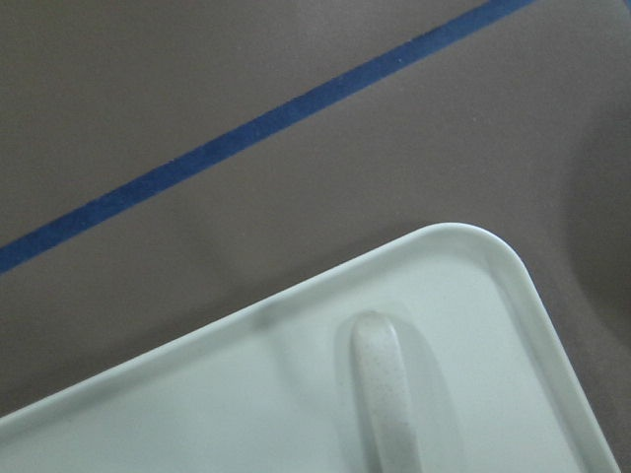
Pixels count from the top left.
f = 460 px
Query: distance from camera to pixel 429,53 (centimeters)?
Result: 20.3 centimeters
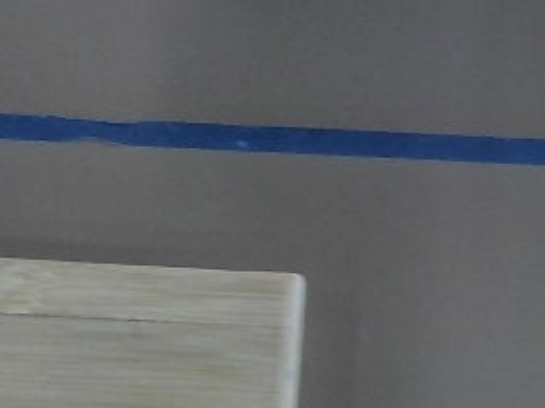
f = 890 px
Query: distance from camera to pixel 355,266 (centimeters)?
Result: 32.3 centimeters
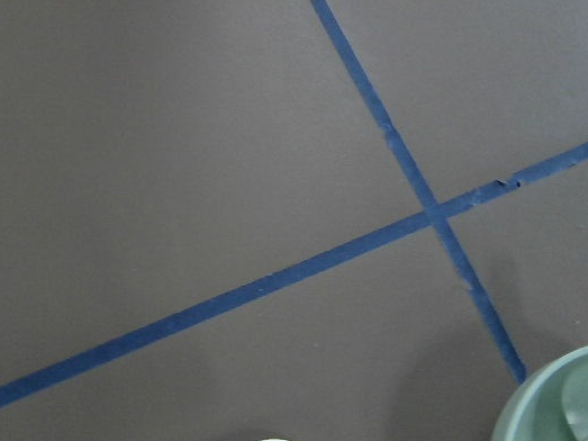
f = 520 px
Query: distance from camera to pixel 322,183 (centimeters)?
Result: 31.1 centimeters
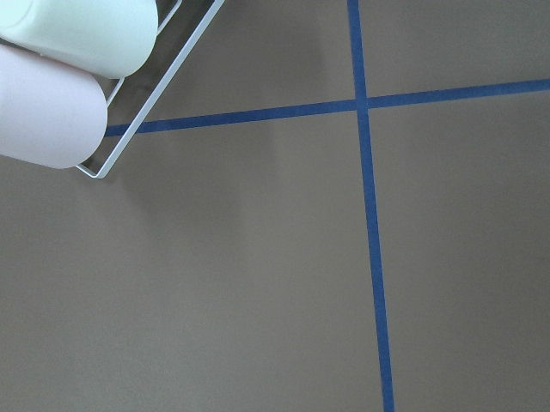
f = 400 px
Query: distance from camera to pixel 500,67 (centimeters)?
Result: 35.1 centimeters
